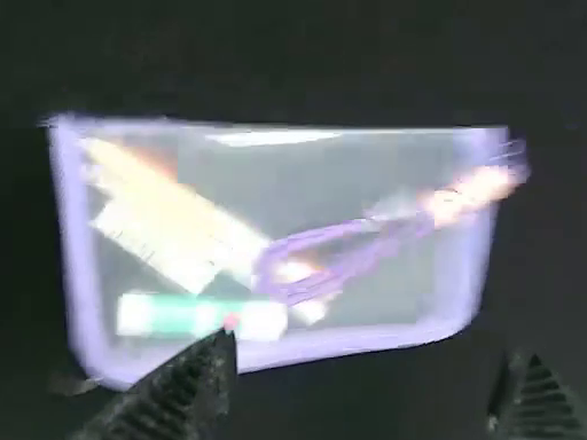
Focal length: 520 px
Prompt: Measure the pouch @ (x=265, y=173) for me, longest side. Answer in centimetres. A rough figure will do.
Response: 25

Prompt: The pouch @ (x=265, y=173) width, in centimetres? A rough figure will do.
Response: 13

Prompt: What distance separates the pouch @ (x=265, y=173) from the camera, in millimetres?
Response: 279

